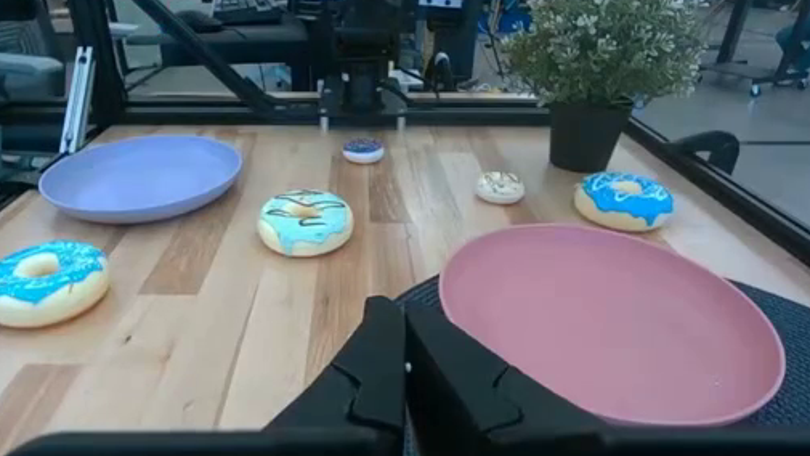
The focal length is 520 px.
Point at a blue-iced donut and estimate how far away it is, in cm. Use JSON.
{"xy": [48, 281], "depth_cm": 34.8}
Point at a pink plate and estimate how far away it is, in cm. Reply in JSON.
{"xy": [626, 328], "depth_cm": 33.5}
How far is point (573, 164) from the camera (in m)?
0.589
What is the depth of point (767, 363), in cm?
27.7
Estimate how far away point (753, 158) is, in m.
2.694
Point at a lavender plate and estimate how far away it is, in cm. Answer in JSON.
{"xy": [145, 179], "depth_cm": 55.2}
